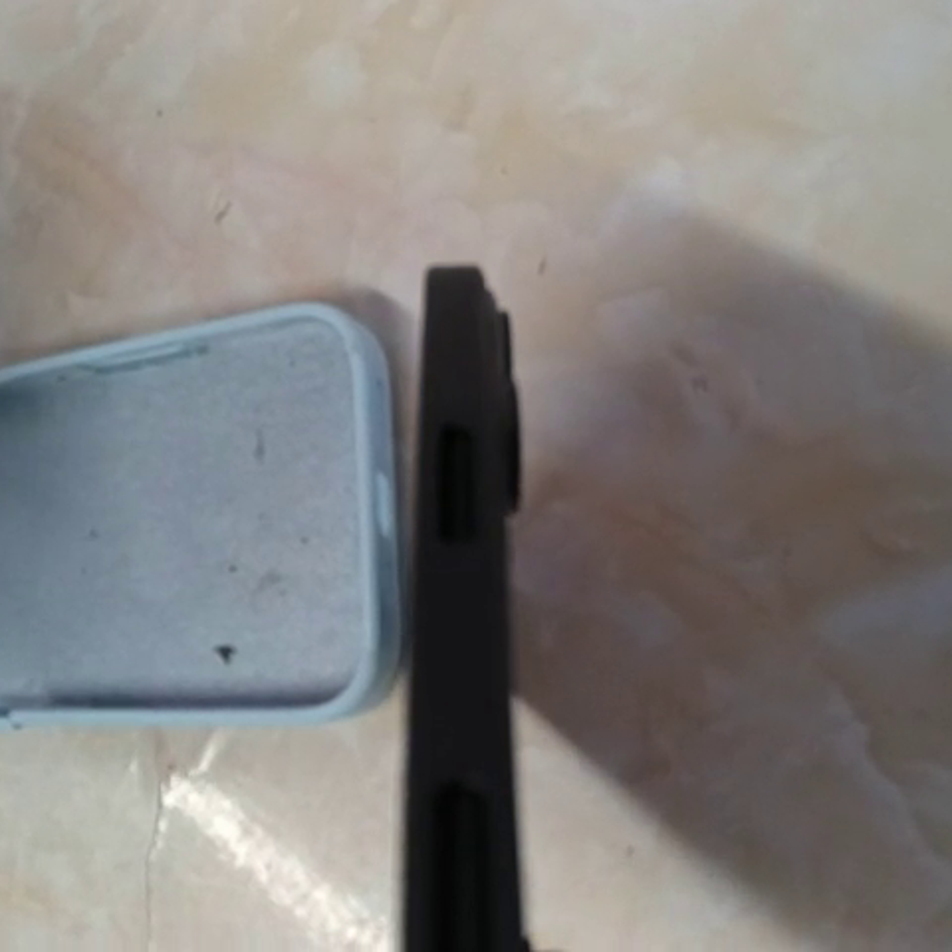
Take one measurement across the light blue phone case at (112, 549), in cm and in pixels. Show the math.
Actual span ≈ 7.8 cm
Edges: (110, 346), (115, 723)
Apparent span = √((115 - 110)² + (723 - 346)²) = 377 px
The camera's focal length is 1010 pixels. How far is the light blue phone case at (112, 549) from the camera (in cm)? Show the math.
Depth = focal length × actual span / apparent span = 1010 × 7.8 / 377 = 20.9 cm
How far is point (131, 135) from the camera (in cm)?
22.5
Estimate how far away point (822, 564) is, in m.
0.15
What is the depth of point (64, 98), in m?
0.24
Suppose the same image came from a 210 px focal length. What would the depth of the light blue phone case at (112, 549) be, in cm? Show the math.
Depth = focal length × actual span / apparent span = 210 × 7.8 / 377 = 4.3 cm
